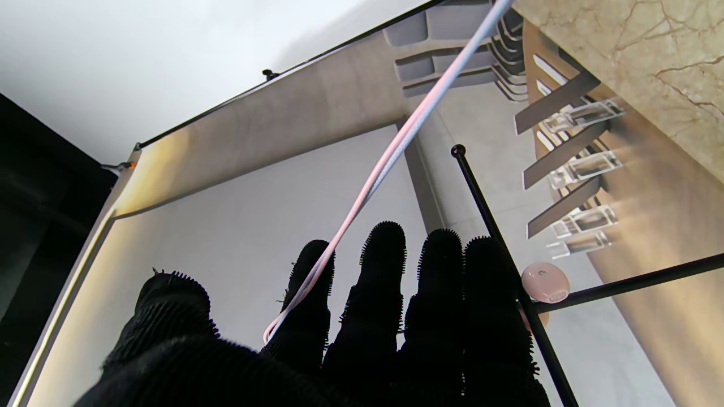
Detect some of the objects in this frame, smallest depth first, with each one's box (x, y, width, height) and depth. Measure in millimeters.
- dark gray flat panel: [527, 176, 74, 63]; 408 mm
- dark gray flat panel: [523, 122, 85, 67]; 450 mm
- dark gray flat panel: [514, 71, 86, 64]; 529 mm
- dark gray flat panel: [403, 68, 94, 30]; 658 mm
- dark gray flat panel: [433, 47, 63, 26]; 704 mm
- dark gray flat panel: [384, 11, 44, 35]; 751 mm
- dark gray flat panel: [395, 56, 40, 25]; 764 mm

